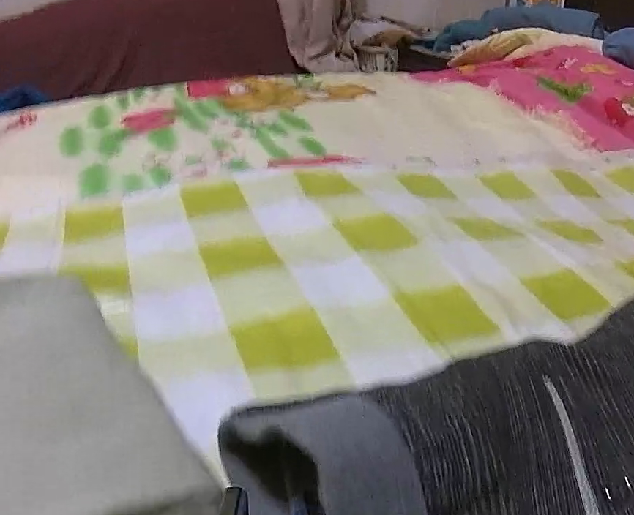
From where the picture was taken, the spot at (586,298) is about three hundred seventy-three millimetres away.
The real-world distance between the spot at (588,137) and the spot at (584,196) is approximately two hundred fourteen millimetres.
The spot at (588,137) has a depth from the camera of seven hundred fifty-three millimetres.
A string stretched from the spot at (203,134) to the spot at (443,123) would measure three hundred forty millimetres.
Looking through the camera, the spot at (203,134) is about seven hundred eight millimetres away.
The spot at (584,196) sits five hundred ninety-nine millimetres from the camera.
